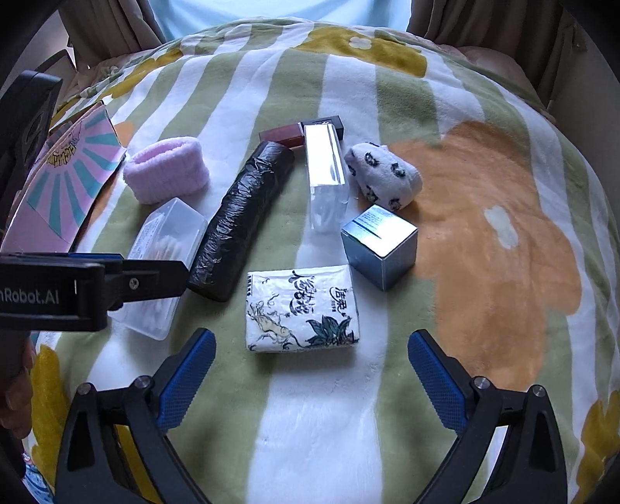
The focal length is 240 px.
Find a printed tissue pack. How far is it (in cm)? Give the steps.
Location: (302, 306)
Edge pixels: (245, 314), (356, 306)
Apparent span = sqrt((356 - 245)^2 + (314 - 306)^2) = 111 px
Real span: about 6.2 cm
Distance from the camera = focal length * real span / apparent span = 240 * 6.2 / 111 = 13.4 cm
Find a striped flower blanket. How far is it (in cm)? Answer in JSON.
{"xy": [484, 240], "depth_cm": 15.6}
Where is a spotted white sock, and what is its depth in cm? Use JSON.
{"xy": [384, 178], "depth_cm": 16.7}
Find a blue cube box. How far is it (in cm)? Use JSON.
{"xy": [382, 248], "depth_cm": 13.3}
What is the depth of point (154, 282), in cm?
9.3
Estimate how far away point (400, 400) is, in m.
0.117
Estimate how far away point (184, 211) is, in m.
0.136
